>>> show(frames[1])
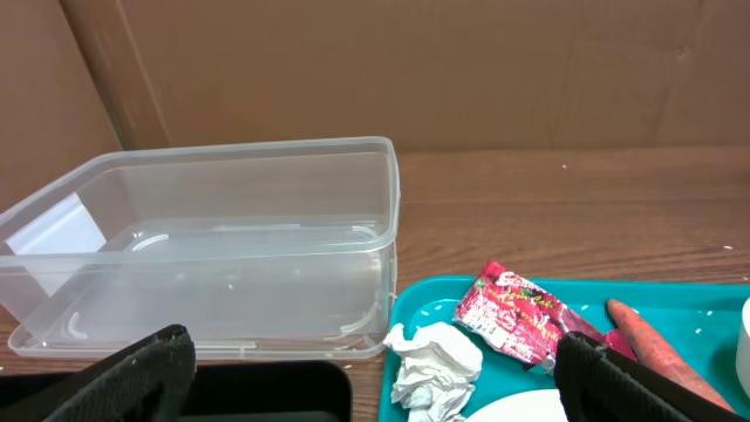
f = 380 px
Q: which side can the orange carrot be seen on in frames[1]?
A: Right.
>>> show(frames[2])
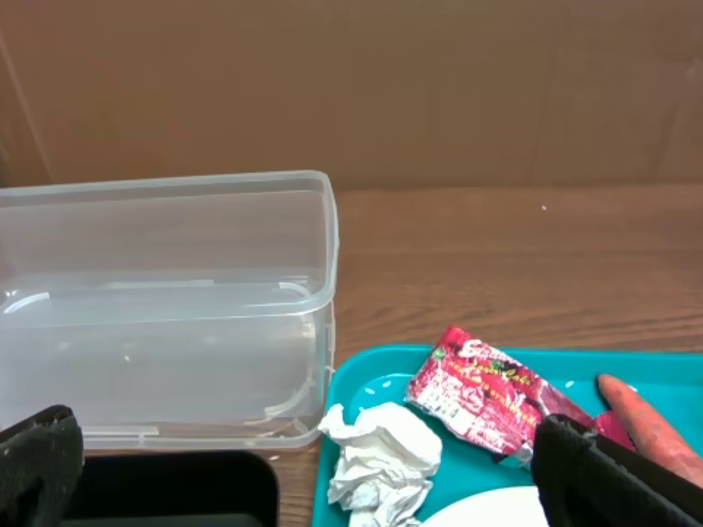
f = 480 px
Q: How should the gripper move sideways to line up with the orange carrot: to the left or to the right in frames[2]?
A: Right.
